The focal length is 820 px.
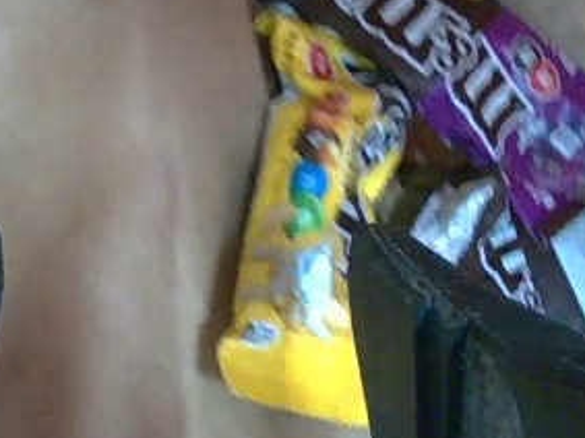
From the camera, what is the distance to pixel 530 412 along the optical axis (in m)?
0.079

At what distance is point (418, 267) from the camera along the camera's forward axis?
0.120 metres

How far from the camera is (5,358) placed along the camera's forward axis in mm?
155

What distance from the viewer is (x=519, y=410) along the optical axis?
82mm

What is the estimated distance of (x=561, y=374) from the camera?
8.0cm

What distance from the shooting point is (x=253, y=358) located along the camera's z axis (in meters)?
0.196

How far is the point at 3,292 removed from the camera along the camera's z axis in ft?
0.507

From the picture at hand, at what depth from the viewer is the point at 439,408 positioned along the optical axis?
0.107 meters

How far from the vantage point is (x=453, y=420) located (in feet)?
0.334
